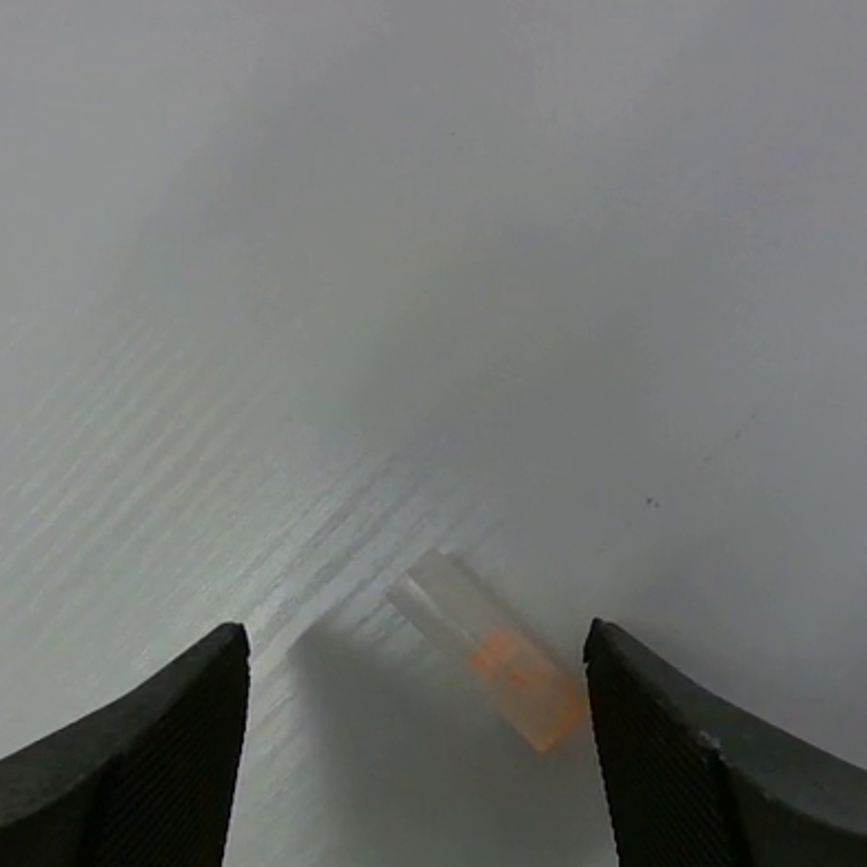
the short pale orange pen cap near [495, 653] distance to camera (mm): 157
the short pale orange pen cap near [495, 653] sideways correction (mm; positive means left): -14
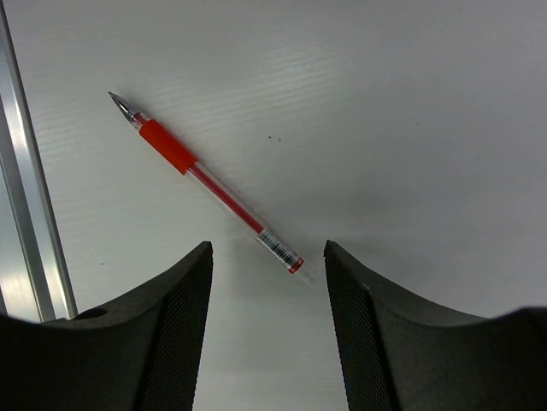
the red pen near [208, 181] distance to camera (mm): 163
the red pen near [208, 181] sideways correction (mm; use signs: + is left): +29
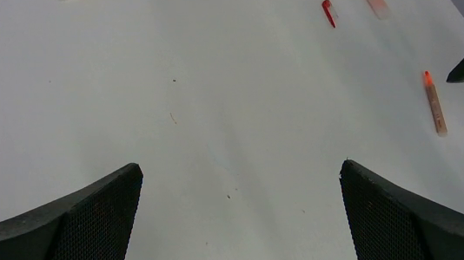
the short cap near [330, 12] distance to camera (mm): 498
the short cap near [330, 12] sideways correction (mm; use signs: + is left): -132
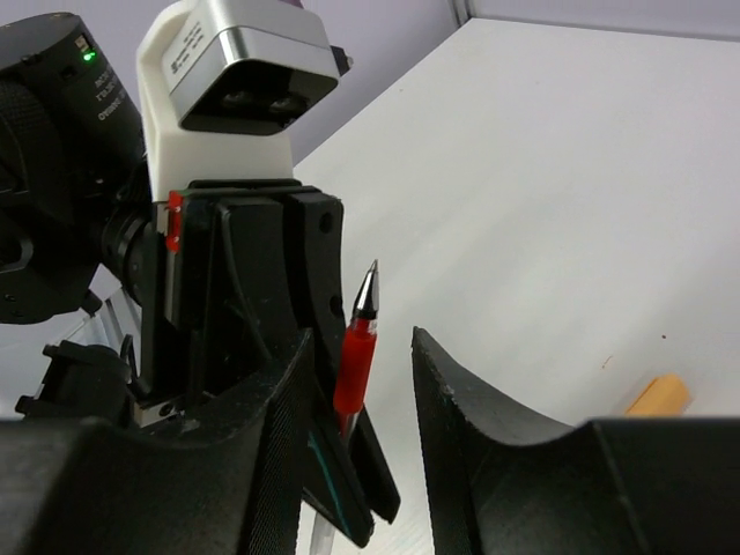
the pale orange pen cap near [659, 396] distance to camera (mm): 300
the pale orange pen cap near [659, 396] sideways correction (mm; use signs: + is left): -198
